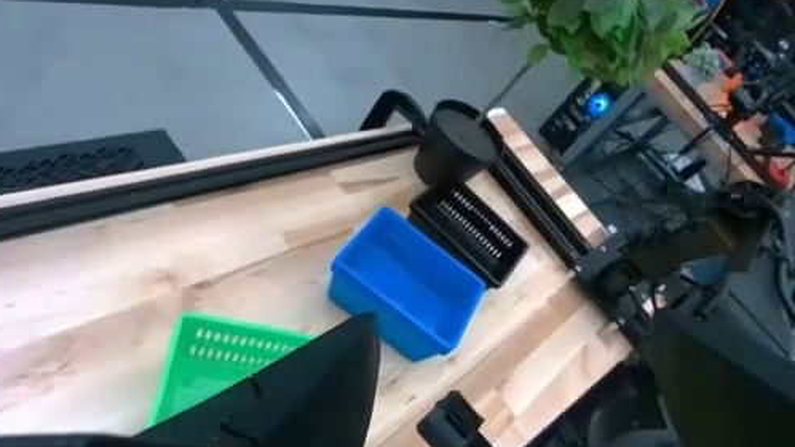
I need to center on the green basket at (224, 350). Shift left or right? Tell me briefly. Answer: Easy: left.
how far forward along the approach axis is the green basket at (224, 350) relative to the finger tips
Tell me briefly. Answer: 29 centimetres along the approach axis.
